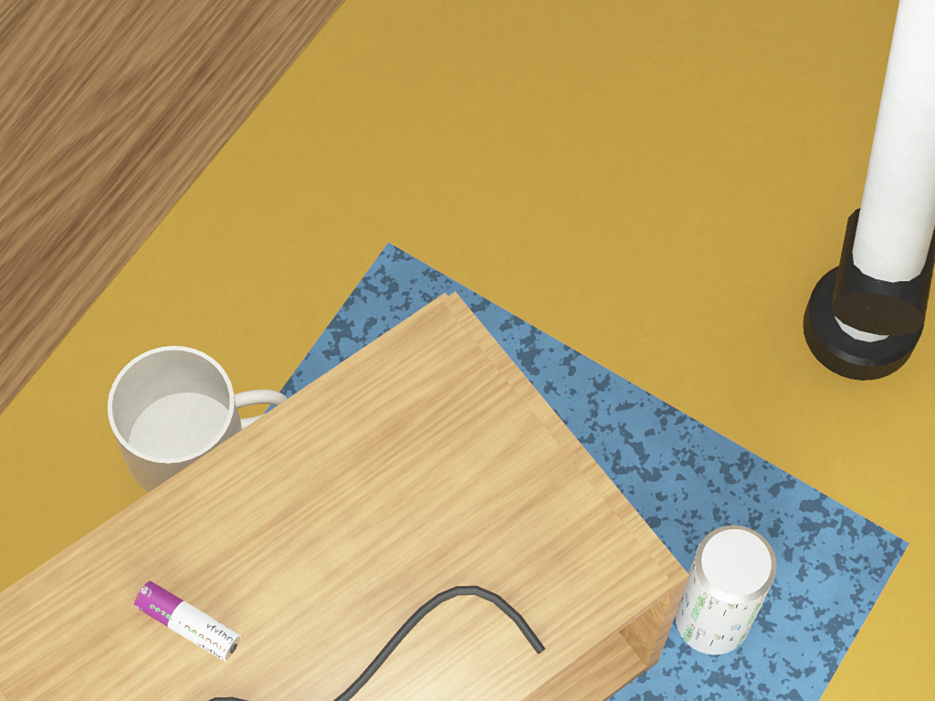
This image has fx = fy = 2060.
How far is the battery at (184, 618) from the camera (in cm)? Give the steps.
True size: about 6.8 cm
Edges: (139, 591), (235, 649)
Size in pixels = sqrt((235 - 139)^2 + (649 - 591)^2) = 112 px
Distance from the camera = focal length * true size / size in pixels = 2060 * 6.8 / 112 = 125.1 cm
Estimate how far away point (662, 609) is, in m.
1.31
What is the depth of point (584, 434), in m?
1.51
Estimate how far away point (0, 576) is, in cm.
146.4
